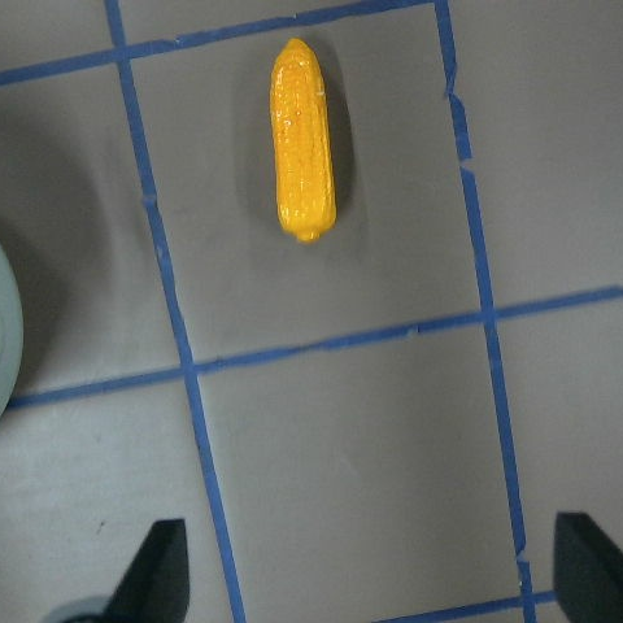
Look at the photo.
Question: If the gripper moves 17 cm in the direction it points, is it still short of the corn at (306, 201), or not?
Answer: yes

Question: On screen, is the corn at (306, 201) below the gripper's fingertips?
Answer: no

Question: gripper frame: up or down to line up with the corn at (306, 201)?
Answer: up

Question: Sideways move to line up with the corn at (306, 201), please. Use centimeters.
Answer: 2.3 cm left

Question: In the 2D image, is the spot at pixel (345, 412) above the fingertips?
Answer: yes

